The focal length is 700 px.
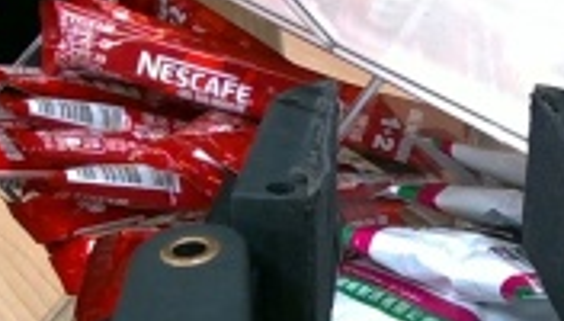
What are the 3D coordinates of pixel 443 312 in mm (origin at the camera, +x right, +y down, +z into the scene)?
(37, 35, 159)

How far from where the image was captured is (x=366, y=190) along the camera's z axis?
0.225 metres

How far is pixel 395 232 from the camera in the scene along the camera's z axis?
0.177 metres

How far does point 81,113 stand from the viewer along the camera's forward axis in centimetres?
23.6

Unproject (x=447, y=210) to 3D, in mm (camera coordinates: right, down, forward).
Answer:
(45, 14, 188)

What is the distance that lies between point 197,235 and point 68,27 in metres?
0.185

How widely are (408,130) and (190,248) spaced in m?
0.167

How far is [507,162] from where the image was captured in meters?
0.182

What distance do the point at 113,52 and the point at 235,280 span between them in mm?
187

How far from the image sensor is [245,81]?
0.773 ft

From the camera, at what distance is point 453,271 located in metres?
0.159

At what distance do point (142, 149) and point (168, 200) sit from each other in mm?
23

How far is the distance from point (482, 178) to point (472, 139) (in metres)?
0.011

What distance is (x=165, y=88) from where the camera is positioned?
0.782 ft

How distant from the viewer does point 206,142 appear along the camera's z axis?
0.605 feet

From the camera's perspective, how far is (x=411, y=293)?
0.561 ft

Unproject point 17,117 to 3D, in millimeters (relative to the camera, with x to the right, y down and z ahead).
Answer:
(-82, -14, 233)
